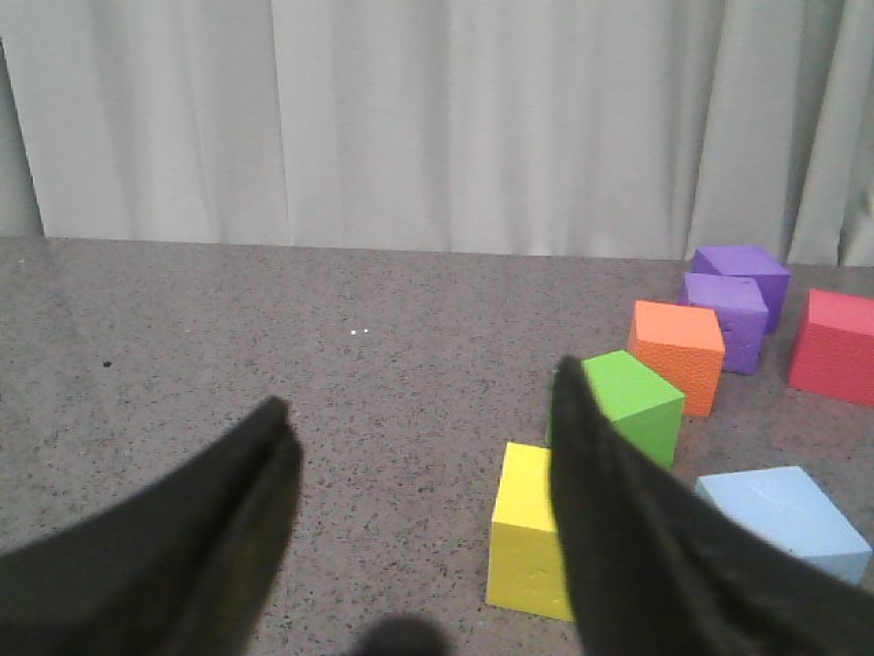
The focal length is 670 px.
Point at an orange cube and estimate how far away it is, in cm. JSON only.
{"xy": [678, 340], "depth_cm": 48.5}
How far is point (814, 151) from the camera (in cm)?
67.9
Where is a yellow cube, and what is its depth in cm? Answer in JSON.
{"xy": [526, 563], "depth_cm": 33.9}
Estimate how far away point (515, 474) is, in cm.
35.9
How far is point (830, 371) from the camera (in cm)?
51.6
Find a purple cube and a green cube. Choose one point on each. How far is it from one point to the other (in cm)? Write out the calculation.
Purple cube: at (735, 297), depth: about 54.6 cm
Green cube: at (642, 403), depth: about 41.5 cm
Difference in the image plane: about 13.2 cm
Depth difference = 54.6 - 41.5 = 13.1 cm
Total distance = sqrt(difference in the image plane^2 + depth difference^2) = sqrt(13.2^2 + 13.1^2) = 18.6 cm
